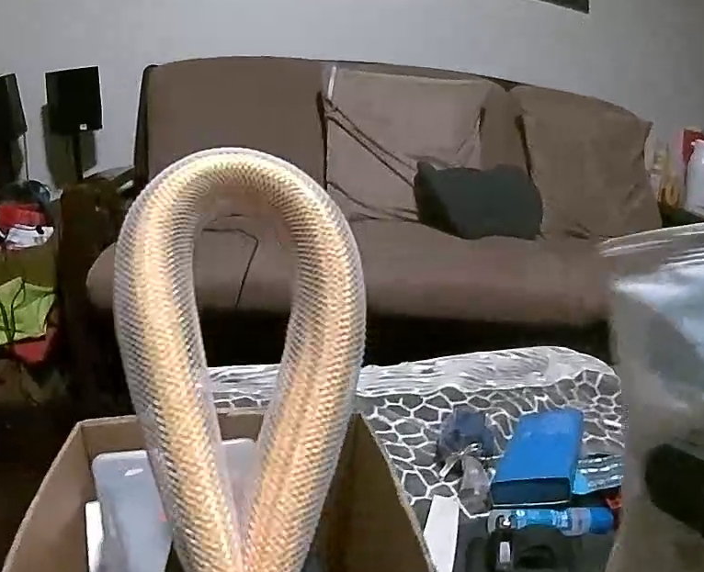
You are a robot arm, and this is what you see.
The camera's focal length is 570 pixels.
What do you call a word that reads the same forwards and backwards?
A palindrome

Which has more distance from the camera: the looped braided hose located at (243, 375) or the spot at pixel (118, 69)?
The spot at pixel (118, 69) is more distant.

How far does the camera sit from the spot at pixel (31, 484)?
Close to 102.8 centimetres.

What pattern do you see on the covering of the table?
White net-like cells on dark grey

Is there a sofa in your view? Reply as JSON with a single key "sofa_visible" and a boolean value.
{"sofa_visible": true}

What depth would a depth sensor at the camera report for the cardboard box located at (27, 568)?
About 20.7 centimetres.

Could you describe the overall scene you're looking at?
I see a living room with a brown sofa against a pale wall and a cluttered table in front of it. A thick loop with a yellowish core and a mesh-like surface rises in front of an open cardboard box. A clear plastic bag is at the right edge, and blue items lie on the patterned tabletop.

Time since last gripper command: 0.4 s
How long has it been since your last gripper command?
0.4 s

